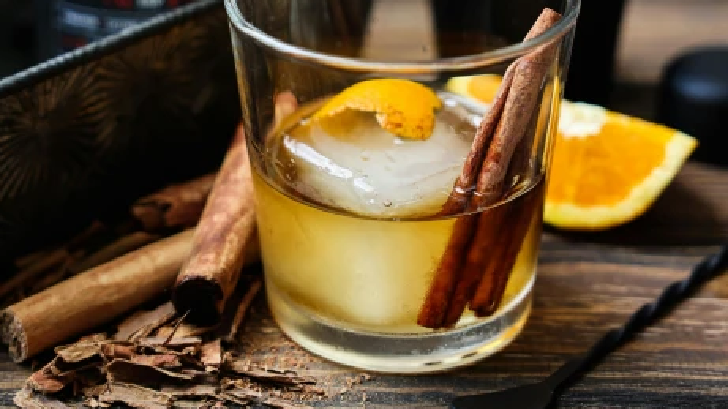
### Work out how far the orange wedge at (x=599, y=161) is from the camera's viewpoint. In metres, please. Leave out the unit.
0.723

